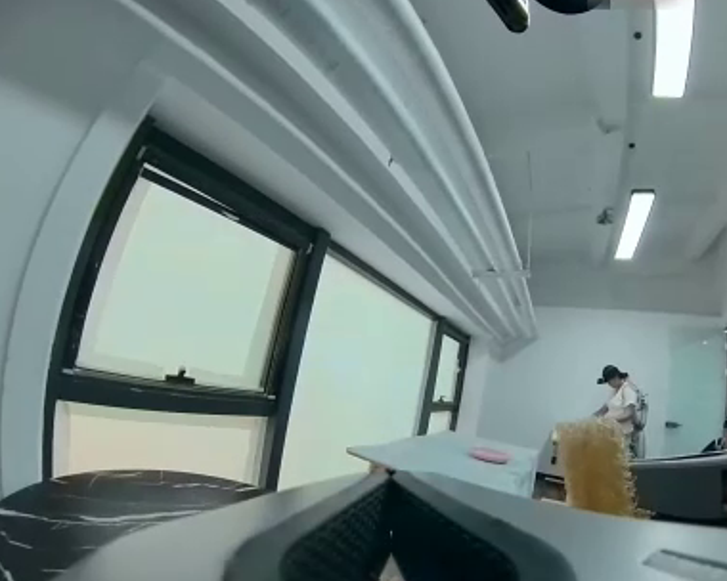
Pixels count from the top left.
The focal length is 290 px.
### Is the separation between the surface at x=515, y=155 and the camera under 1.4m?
no

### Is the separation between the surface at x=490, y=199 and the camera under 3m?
yes

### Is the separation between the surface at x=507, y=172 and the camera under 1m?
no

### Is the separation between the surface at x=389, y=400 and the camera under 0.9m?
no

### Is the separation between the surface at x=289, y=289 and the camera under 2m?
yes

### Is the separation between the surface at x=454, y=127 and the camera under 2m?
yes

